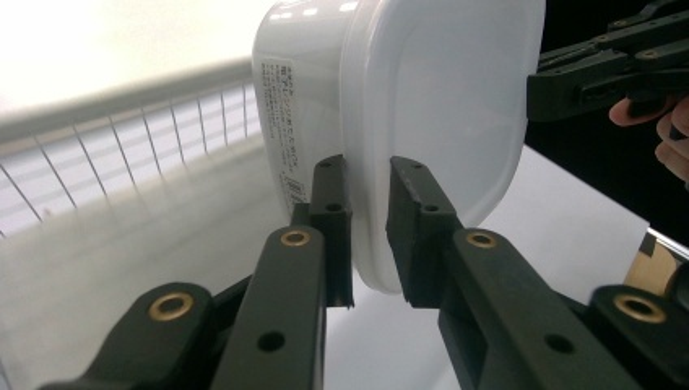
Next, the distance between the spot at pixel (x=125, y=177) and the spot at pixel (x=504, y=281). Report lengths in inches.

Straight line: 15.3 inches.

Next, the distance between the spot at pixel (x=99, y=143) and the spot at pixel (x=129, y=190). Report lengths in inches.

Straight line: 4.0 inches.

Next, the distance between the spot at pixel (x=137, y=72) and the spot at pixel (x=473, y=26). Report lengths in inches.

Straight line: 12.9 inches.

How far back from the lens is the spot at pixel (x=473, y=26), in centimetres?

14.6 centimetres from the camera.

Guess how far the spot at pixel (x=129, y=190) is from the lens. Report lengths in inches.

Approximately 12.8 inches.

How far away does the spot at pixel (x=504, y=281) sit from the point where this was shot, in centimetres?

Around 6.2 centimetres.

